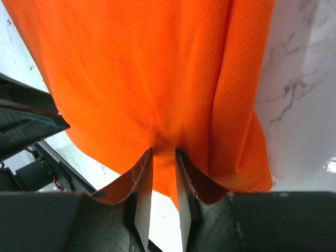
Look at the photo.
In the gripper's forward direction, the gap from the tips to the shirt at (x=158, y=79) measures 2.2 centimeters.
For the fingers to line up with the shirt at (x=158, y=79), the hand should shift 0.3 centimeters left.
